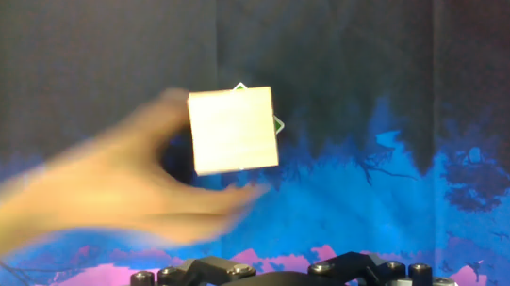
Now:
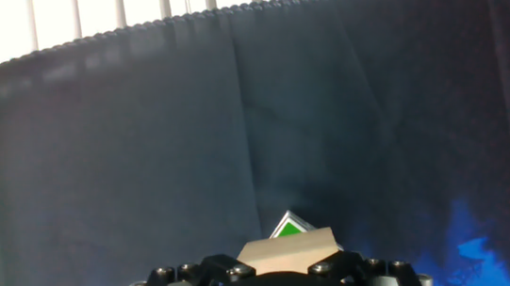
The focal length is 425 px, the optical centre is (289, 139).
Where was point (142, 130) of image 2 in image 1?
[127, 3]
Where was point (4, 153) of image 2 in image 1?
[5, 7]
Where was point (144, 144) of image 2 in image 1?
[127, 15]
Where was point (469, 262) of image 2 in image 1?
[383, 149]
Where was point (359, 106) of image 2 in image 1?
[314, 10]
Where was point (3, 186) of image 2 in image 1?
[1, 35]
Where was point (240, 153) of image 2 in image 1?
[208, 35]
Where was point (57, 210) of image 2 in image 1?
[46, 61]
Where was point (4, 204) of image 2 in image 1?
[0, 50]
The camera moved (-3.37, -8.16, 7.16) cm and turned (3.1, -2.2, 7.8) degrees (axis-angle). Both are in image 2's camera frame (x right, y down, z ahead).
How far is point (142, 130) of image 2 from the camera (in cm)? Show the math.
In image 1: (127, 3)
Lens distortion: small
Corrected for the turn = (127, 3) rotated by (-3.1, 2.2, -7.8) degrees = (133, 51)
Parallax in y = 51 − 130 = -79 px
Pixels from centre = 51 − 139 = -88 px
Depth = (focal length × move down − pixels from centre × move ahead) / parallax = (425 × (-8.16) − (-88) × 7.16) / (-79) = (-3468 − (-630.08)) / (-79) = -2837.92 / (-79) = 35.9 cm
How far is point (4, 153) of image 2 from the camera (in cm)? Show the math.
In image 1: (5, 7)
Lens distortion: small
Corrected for the turn = (5, 7) rotated by (-3.1, 2.2, -7.8) degrees = (18, 72)
Parallax in y = 72 − 153 = -81 px
Pixels from centre = 72 − 139 = -67 px
Depth = (focal length × move down − pixels from centre × move ahead) / parallax = (425 × (-8.16) − (-67) × 7.16) / (-81) = (-3468 − (-479.72)) / (-81) = -2988.28 / (-81) = 36.9 cm
